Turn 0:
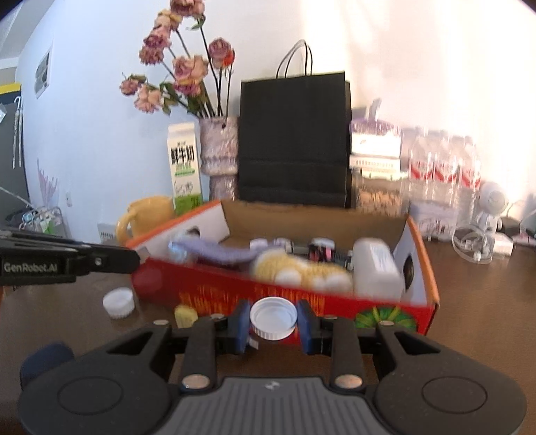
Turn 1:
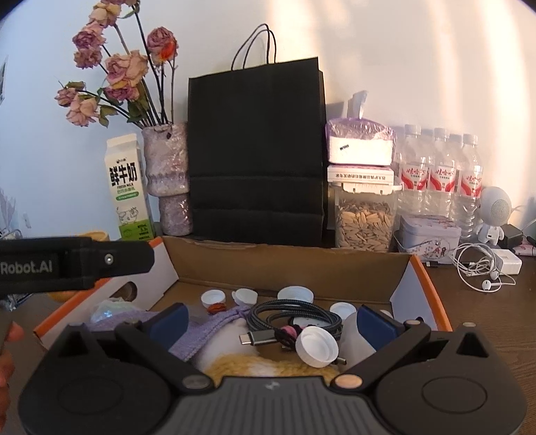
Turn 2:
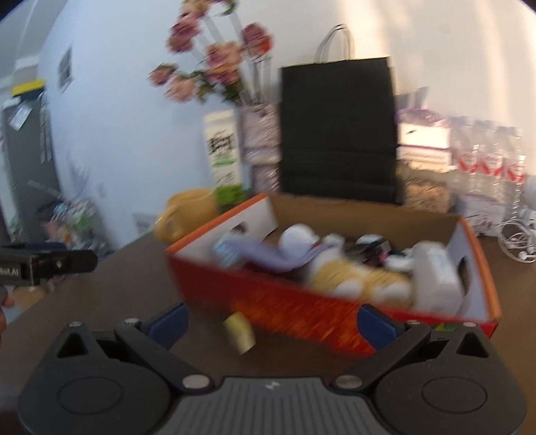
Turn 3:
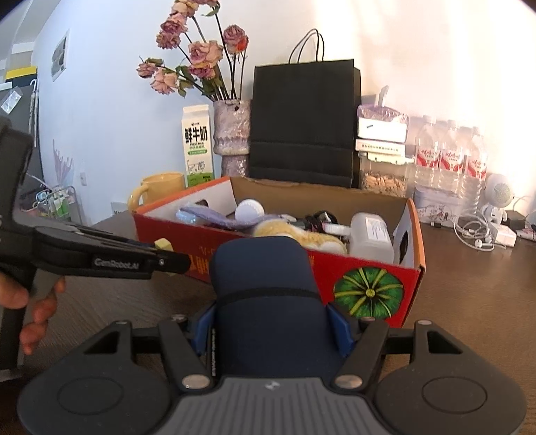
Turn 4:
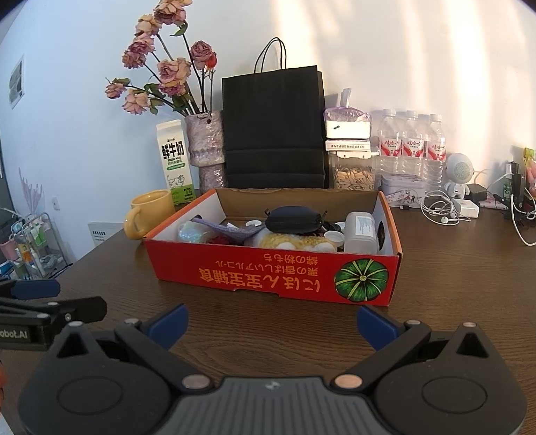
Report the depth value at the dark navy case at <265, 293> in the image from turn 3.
12.3cm.
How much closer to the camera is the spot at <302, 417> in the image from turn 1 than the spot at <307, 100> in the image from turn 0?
47.2cm.
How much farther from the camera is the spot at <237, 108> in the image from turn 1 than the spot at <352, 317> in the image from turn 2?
24.5cm.
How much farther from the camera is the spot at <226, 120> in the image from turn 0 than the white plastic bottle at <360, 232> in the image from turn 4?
28.9cm.
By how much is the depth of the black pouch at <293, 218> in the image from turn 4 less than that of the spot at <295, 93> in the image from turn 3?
20.7cm.
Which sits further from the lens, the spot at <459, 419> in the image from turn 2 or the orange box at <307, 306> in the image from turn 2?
The orange box at <307, 306> in the image from turn 2.
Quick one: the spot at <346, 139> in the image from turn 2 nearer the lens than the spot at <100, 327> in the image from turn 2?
No.
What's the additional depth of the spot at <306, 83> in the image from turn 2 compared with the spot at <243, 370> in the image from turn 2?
30.8cm.
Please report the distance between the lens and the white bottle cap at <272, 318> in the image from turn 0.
11.8cm.
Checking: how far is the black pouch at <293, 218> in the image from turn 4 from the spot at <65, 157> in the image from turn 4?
139.6cm.
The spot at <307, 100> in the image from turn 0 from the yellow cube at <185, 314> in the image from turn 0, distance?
47.5cm.
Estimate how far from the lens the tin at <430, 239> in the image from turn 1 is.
36.4cm.
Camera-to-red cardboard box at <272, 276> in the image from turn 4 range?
29.3cm.
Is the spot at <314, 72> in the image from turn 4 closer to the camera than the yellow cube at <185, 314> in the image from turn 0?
No.
